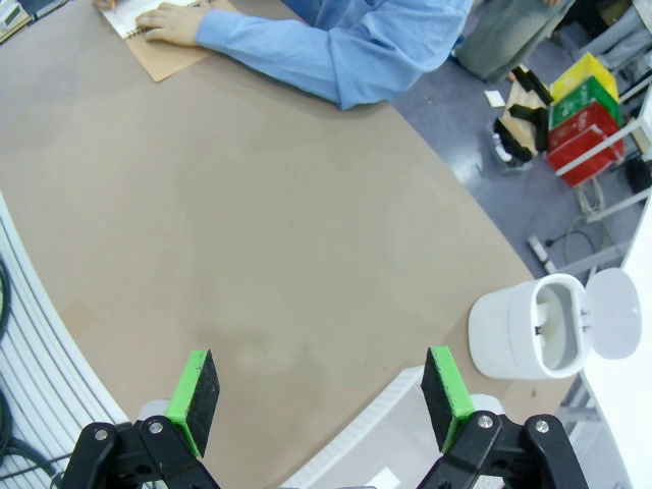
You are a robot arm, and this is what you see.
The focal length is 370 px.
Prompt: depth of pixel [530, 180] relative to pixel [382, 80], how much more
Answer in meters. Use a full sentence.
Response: Pixel [530, 180] is farther from the camera than pixel [382, 80] by 1.315 metres.

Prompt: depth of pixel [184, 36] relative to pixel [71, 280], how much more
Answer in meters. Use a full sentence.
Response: Pixel [184, 36] is farther from the camera than pixel [71, 280] by 0.102 metres.

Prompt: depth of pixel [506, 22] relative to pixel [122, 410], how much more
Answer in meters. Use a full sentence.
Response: Pixel [506, 22] is farther from the camera than pixel [122, 410] by 1.083 metres.

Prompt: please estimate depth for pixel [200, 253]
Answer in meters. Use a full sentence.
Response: The camera sees pixel [200, 253] at a depth of 0.450 metres.

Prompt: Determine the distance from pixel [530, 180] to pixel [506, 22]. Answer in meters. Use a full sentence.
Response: The actual distance between pixel [530, 180] and pixel [506, 22] is close to 0.876 metres.

